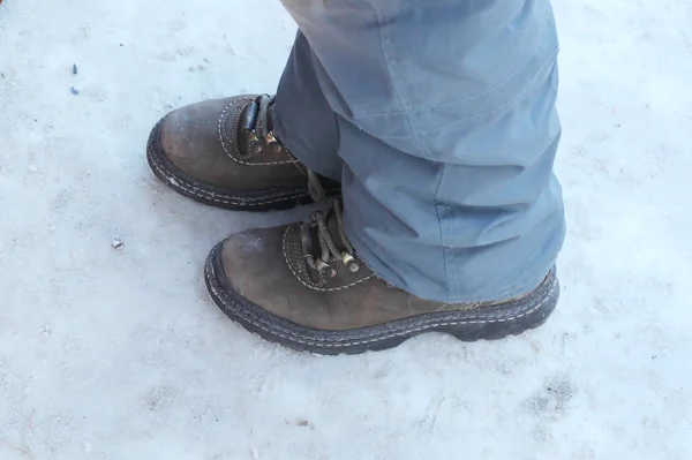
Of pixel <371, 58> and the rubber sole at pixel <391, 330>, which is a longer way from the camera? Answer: the rubber sole at pixel <391, 330>
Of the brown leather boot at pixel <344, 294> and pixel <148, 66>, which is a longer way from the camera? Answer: pixel <148, 66>
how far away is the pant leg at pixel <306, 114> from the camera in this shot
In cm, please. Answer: 99.0 centimetres
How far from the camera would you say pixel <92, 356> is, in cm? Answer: 98.5 centimetres
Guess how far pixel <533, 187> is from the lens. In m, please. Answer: 0.895 metres
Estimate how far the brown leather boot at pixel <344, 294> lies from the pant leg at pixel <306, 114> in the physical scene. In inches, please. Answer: 6.1 inches
